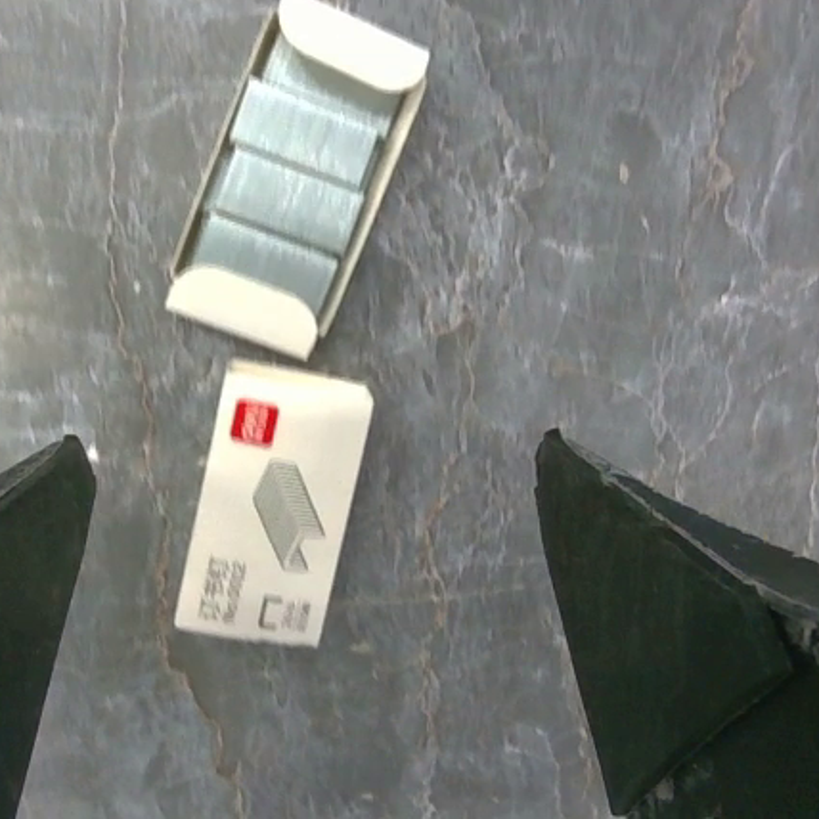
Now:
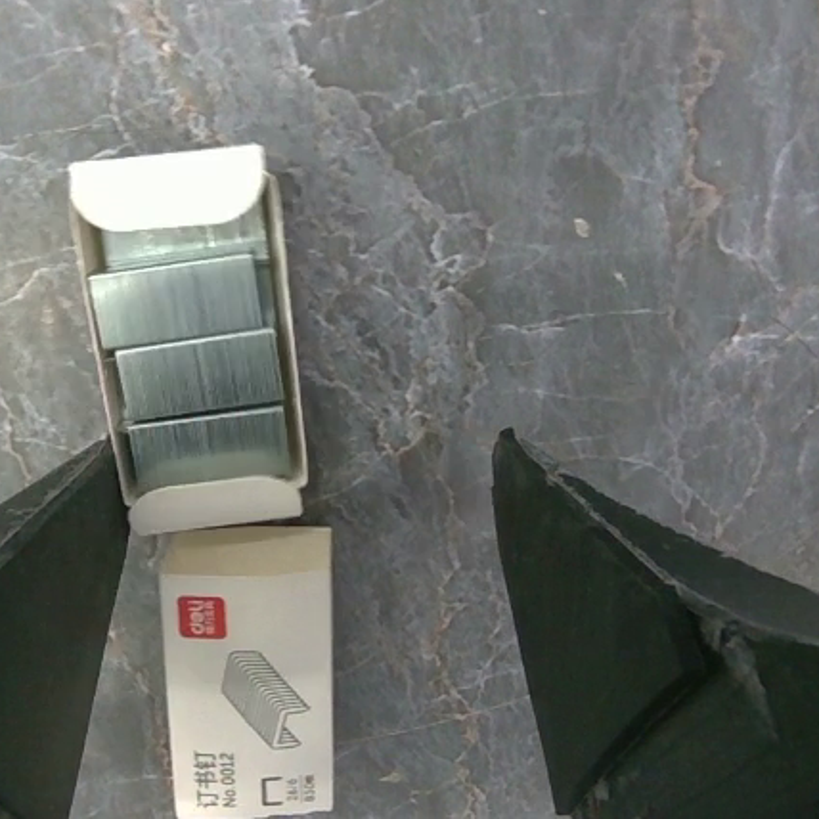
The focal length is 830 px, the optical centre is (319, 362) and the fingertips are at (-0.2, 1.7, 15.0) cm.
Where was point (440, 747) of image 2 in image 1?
[411, 625]
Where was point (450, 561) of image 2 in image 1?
[459, 444]
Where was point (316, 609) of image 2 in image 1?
[354, 439]
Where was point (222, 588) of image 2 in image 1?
[280, 399]
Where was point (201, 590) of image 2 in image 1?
[261, 396]
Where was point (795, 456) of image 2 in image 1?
[752, 413]
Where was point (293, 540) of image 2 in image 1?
[346, 375]
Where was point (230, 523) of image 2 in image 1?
[261, 342]
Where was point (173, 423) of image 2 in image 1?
[246, 231]
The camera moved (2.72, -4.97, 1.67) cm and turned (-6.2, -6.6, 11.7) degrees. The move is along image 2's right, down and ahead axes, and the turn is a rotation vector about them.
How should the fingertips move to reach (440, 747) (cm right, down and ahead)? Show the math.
In image 1: (411, 625)
Lens distortion: small
Without the rotation = (411, 625) rotated by (6.2, 6.6, -11.7) degrees = (548, 501)
Disparity in y = 501 − 747 = -246 px
Pixels from centre = 501 − 362 = 139 px
Depth = (focal length × move down − pixels from centre × move ahead) / disparity = (830 × (-4.97) − 139 × 1.67) / (-246) = (-4125.1 − 232.13) / (-246) = -4357.23 / (-246) = 17.7 cm
Right of the camera = (x − centre x) × depth / focal length = (440 − 319) × 17.7 / 830 = 2.6 cm
Down from the camera = (y − centre y) × depth / focal length = (747 − 362) × 17.7 / 830 = 8.2 cm
Offset = (right, down, depth) − fingertips = (2.6, 8.2, 17.7) − (-0.2, 1.7, 15.0) = (2.8, 6.5, 2.7) cm
Between the fingers? no
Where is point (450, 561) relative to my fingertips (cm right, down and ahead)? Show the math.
In image 1: (459, 444)
Lens distortion: small
Without the rotation = (459, 444) rotated by (6.2, 6.6, -11.7) degrees = (564, 315)
Disparity in y = 315 − 561 = -246 px
Pixels from centre = 315 − 362 = -47 px
Depth = (focal length × move down − pixels from centre × move ahead) / disparity = (830 × (-4.97) − (-47) × 1.67) / (-246) = (-4125.1 − (-78.49)) / (-246) = -4046.61 / (-246) = 16.4 cm
Right of the camera = (x − centre x) × depth / focal length = (450 − 319) × 16.4 / 830 = 2.6 cm
Down from the camera = (y − centre y) × depth / focal length = (561 − 362) × 16.4 / 830 = 3.9 cm
Offset = (right, down, depth) − fingertips = (2.6, 3.9, 16.4) − (-0.2, 1.7, 15.0) = (2.8, 2.2, 1.4) cm
Between the fingers? no
